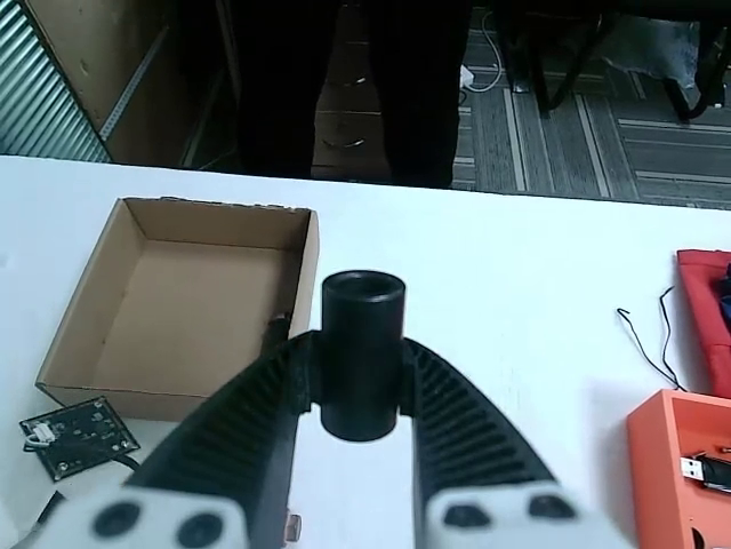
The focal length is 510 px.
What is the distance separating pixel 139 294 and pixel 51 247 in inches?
3.74

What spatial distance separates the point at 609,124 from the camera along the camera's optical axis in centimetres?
145.9

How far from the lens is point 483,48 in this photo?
5.468 feet

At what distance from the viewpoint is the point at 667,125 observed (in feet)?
4.806

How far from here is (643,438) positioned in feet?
1.064

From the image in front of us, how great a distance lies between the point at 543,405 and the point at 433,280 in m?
0.123

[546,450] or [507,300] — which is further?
[507,300]

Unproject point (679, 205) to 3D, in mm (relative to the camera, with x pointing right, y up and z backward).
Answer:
(762, 175, -1301)

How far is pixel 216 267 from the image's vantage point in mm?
410

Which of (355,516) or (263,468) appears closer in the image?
(263,468)

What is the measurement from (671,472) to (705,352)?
114 mm

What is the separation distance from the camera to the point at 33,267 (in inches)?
16.14

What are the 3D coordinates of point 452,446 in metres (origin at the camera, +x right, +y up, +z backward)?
(0.015, -0.034, -0.101)

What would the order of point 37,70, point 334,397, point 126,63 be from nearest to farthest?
point 334,397 < point 37,70 < point 126,63

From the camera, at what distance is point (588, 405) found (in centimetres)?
35.5

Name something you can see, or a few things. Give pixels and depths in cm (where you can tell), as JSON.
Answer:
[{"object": "small circuit board", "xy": [74, 435]}, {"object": "upright black sleeve", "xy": [362, 349], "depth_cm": 13.4}]

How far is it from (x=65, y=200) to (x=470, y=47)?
151.6cm

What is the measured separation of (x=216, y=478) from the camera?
89mm
